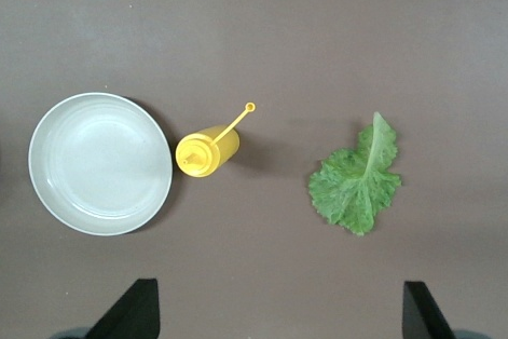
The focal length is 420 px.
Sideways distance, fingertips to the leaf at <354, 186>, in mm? 72 mm to the right.
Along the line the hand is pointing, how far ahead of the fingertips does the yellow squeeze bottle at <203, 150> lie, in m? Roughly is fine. 0.27 m forward.
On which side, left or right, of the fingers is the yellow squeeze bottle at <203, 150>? left
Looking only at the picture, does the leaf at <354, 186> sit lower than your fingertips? No.
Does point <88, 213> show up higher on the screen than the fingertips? Yes.
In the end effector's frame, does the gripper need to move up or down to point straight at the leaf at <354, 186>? Down.
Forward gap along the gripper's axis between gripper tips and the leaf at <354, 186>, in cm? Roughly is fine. Approx. 40 cm.
